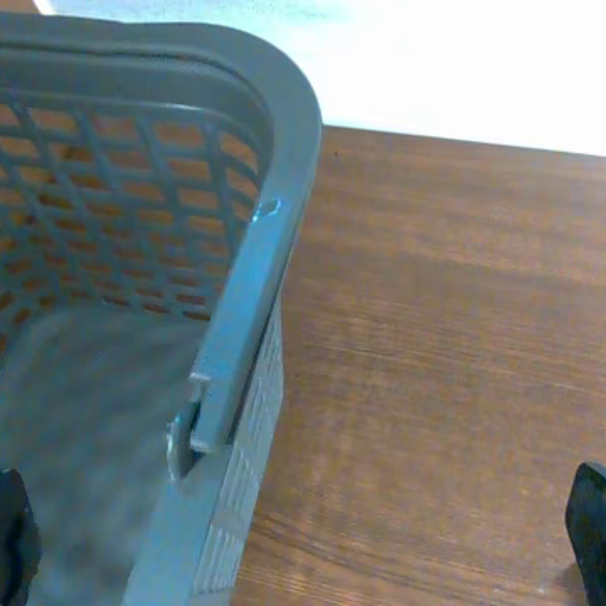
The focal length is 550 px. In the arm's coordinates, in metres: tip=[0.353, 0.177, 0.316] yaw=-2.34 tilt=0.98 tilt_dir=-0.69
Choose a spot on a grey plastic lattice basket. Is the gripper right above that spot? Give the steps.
Grey plastic lattice basket: pixel (37, 170)
Where the gripper would land: (353, 586)
Error right in the picture ≈ -0.180 m
Error up in the picture ≈ 0.219 m
Picture right, in the arm's axes = (cos(yaw), sin(yaw)) = (cos(-2.34), sin(-2.34)) = (-0.696, -0.718)
Picture up, in the arm's axes = (-sin(yaw), cos(yaw)) = (0.718, -0.696)
Move = error right × picture right + error up × picture up = -0.180 × (-0.696, -0.718) + 0.219 × (0.718, -0.696) = (0.283, -0.023) m
Goal = tip + move = (0.353, 0.177) + (0.283, -0.023) = (0.636, 0.154) m
Distance to move = √(0.283² + (-0.023)²) = 0.284 m
Lined up (within 0.02 m)? 0.284 ≥ 0.02, so no
